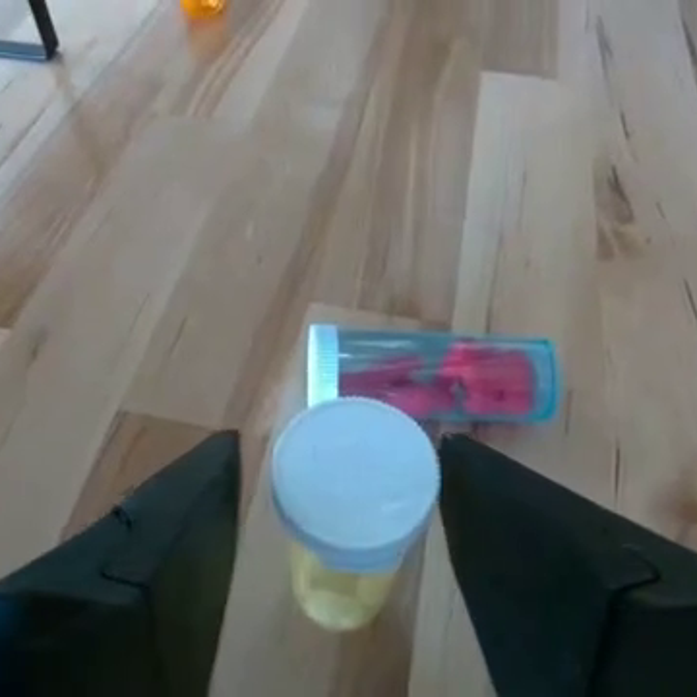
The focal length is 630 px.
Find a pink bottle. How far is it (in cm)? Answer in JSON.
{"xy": [444, 374], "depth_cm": 16.0}
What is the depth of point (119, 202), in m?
0.230
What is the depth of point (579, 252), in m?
0.208
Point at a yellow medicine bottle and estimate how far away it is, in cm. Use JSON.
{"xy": [347, 514], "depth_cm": 9.4}
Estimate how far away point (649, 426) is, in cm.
17.0
